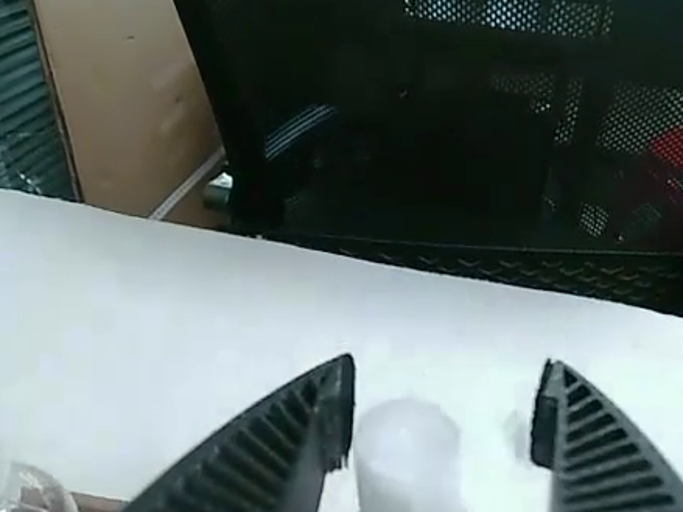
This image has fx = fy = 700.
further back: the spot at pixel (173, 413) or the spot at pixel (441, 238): The spot at pixel (441, 238)
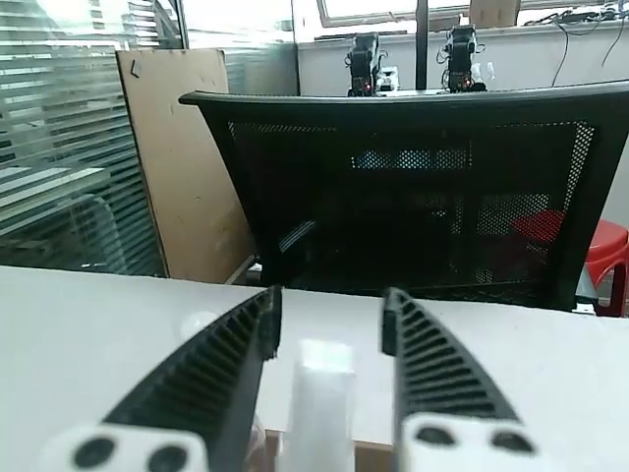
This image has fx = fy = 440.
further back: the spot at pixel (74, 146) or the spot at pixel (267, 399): The spot at pixel (74, 146)
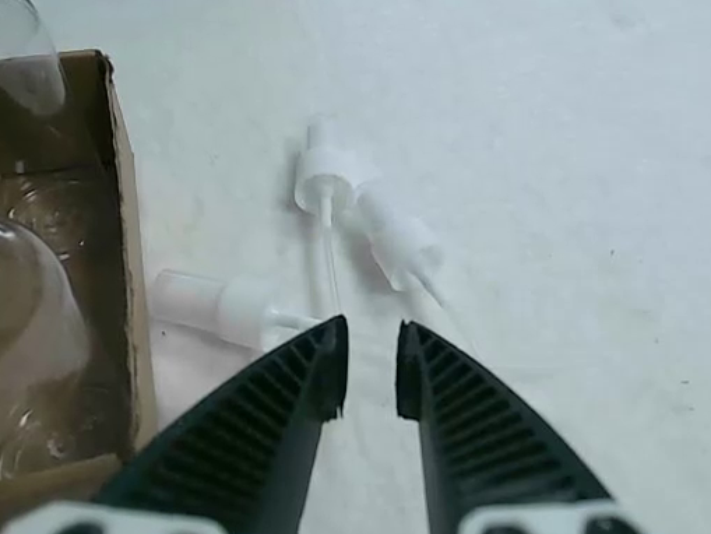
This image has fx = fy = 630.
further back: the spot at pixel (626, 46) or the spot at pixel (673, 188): The spot at pixel (626, 46)
